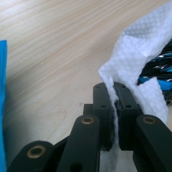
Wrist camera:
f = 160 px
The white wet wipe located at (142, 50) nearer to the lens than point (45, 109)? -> Yes
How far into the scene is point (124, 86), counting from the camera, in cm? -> Roughly 8.9 cm
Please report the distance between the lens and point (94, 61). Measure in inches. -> Roughly 6.2 in
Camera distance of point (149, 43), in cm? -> Roughly 10.5 cm
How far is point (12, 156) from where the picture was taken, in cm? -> Roughly 11.7 cm
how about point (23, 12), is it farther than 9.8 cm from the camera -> Yes
